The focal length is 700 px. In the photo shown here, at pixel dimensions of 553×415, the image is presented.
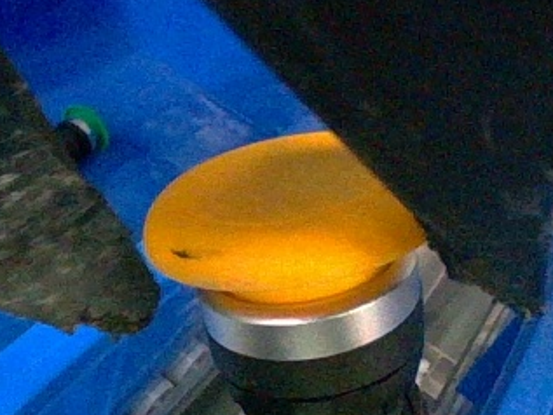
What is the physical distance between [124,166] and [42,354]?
0.310 metres

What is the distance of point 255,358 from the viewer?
0.078m

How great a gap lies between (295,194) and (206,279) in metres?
0.014

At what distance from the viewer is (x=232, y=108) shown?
0.596m

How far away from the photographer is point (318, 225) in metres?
0.073

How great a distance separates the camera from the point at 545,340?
0.848ft

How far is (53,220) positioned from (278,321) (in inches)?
1.27

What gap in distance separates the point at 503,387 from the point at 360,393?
0.181m

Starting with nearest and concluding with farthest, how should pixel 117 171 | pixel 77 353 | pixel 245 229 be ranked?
pixel 245 229, pixel 77 353, pixel 117 171

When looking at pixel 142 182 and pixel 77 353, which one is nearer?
pixel 77 353

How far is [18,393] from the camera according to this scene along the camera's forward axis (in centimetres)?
19.4

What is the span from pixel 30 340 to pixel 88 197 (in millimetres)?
137

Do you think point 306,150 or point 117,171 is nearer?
point 306,150

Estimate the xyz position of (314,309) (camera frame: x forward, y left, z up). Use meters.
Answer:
(0.074, -0.004, -0.011)

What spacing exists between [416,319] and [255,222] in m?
0.023

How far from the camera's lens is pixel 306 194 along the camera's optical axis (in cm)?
7.8

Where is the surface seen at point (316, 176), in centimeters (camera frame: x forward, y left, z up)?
(8.2, -0.5, 0.3)

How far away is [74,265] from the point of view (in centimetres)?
9.1

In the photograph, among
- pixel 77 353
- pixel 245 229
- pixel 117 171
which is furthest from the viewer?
pixel 117 171

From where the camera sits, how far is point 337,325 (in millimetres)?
74

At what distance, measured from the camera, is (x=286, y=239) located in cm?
7.2

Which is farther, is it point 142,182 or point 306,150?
point 142,182

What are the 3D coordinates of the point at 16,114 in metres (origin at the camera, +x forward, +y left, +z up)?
(0.081, 0.030, 0.011)
